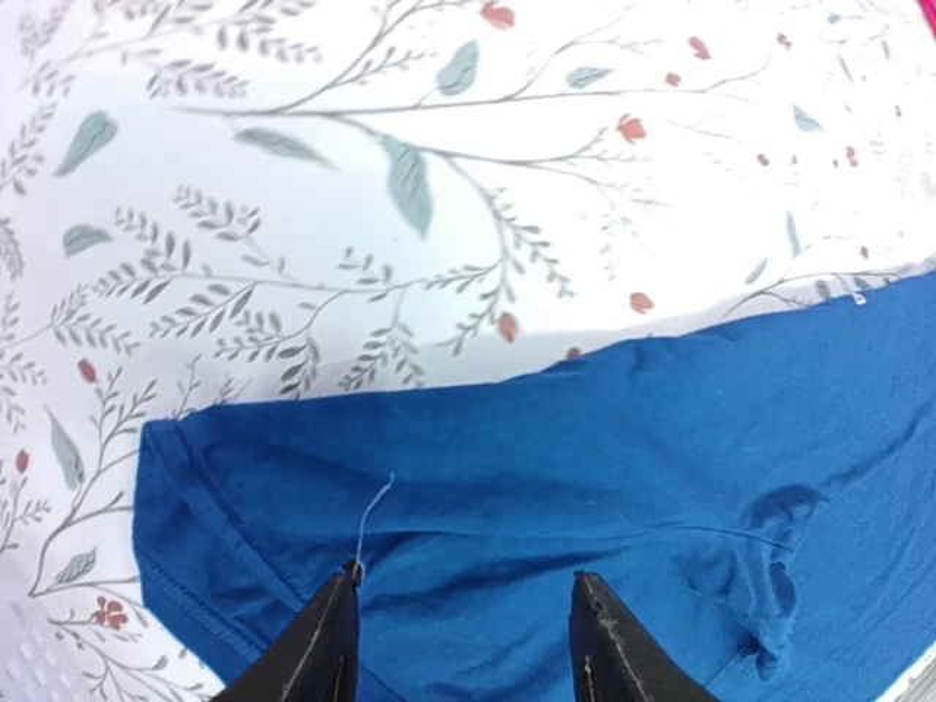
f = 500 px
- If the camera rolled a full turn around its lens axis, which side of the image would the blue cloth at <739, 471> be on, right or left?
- right
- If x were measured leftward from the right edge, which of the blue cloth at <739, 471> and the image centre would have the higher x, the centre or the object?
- the centre
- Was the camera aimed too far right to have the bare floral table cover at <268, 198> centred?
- yes
